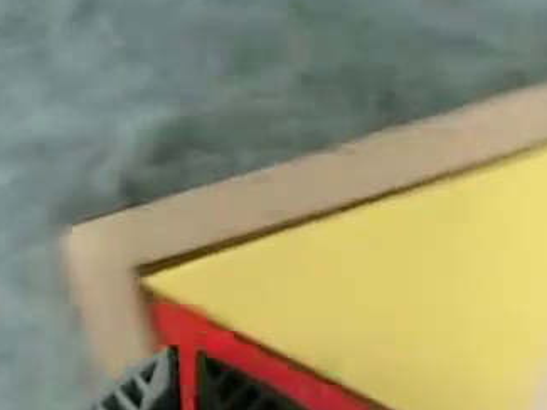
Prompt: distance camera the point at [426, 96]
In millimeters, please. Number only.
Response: 133

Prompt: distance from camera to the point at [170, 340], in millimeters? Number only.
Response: 124

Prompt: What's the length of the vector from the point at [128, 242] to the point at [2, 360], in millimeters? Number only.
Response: 36

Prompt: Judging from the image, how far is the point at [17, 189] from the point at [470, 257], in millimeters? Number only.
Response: 79

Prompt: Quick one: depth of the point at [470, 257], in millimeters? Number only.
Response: 125

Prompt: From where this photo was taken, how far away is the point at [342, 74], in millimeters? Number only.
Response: 133

